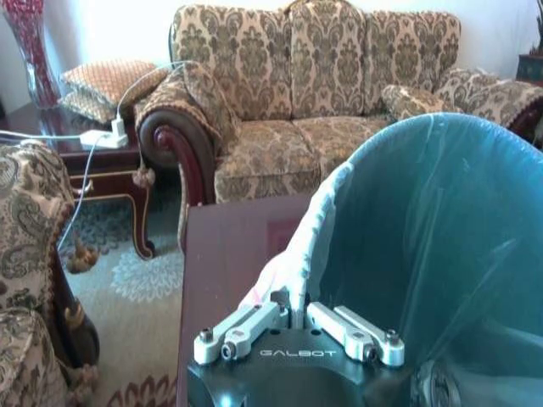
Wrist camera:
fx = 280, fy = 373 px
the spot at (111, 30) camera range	1.69 m
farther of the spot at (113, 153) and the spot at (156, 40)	the spot at (156, 40)
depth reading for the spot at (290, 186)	1.25 m
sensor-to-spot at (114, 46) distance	1.71 m
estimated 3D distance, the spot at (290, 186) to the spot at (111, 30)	1.39 m
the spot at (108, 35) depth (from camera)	1.69 m
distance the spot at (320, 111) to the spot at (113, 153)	1.19 m
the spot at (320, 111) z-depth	1.77 m
